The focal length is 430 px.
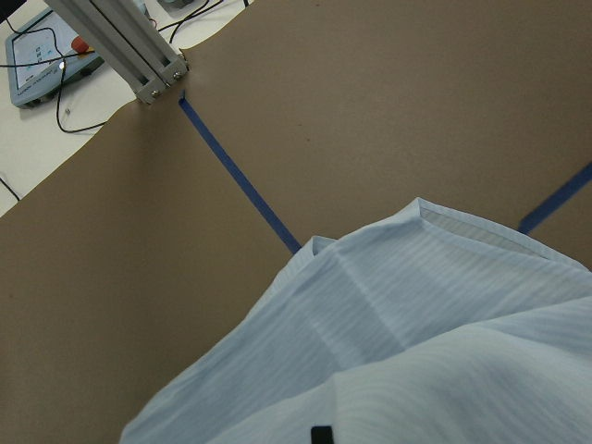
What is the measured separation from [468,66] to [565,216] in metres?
0.159

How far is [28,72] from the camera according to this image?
785mm

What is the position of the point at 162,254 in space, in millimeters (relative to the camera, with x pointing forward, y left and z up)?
(412, 130, -33)

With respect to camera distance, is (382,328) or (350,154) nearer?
(382,328)

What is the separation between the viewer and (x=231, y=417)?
1.045ft

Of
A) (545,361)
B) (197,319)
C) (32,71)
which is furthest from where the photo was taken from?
(32,71)

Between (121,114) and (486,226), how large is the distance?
0.425 meters

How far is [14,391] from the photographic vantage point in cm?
40.9

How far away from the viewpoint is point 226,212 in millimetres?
405

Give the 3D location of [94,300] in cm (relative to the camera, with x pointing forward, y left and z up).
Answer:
(42.0, 19.9, -7.8)

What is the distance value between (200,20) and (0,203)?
1.479 feet

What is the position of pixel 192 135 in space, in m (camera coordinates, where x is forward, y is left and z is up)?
(0.462, 0.113, 0.092)

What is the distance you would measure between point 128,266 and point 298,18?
0.324 metres

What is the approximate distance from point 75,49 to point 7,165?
0.234 metres

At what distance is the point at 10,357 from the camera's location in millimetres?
428

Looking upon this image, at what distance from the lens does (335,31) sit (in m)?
0.449

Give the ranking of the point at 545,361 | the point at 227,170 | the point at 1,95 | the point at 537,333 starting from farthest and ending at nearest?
the point at 1,95 > the point at 227,170 > the point at 537,333 > the point at 545,361

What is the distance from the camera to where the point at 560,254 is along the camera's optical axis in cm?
28.7

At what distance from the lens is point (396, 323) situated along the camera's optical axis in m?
0.307

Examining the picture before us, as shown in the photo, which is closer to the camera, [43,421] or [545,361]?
[545,361]

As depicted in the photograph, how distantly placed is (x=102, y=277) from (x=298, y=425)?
0.866 ft

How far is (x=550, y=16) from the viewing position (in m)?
0.368

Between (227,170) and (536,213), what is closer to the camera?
(536,213)
